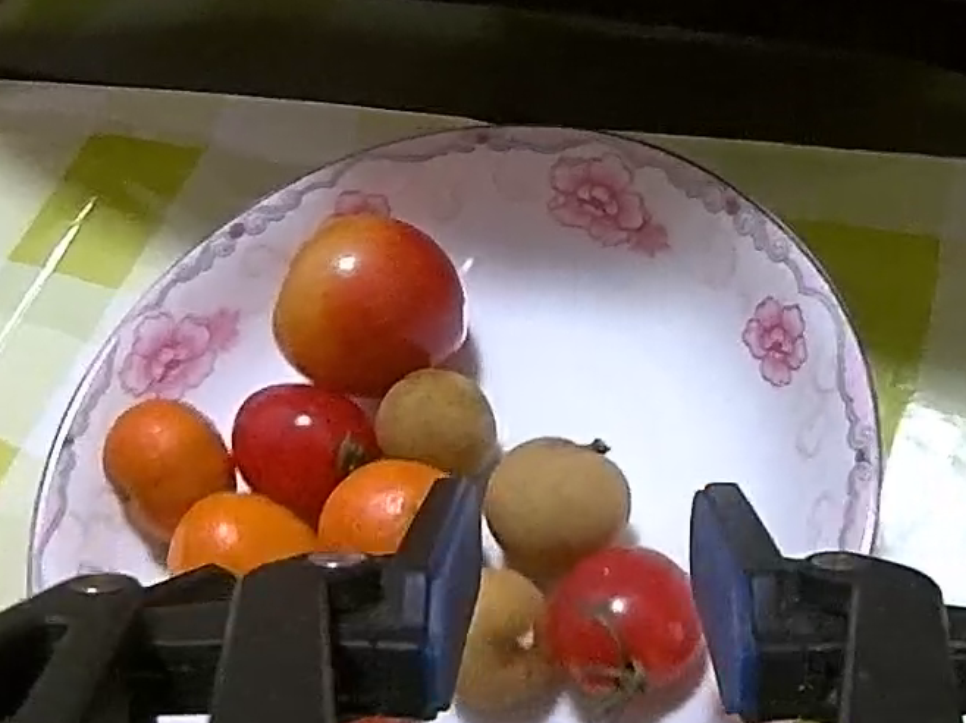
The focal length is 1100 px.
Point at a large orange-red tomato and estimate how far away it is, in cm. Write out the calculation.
Pixel: (372, 305)
Endpoints: (280, 350), (446, 255)
Size in the image = √((446 - 280)² + (350 - 255)²) = 191 px
Real size ≈ 4.3 cm
Distance from the camera = focal length × real size / size in the image = 1100 × 4.3 / 191 = 24.8 cm
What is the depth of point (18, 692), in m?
0.076
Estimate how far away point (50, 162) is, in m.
0.356
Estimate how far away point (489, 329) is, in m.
0.263
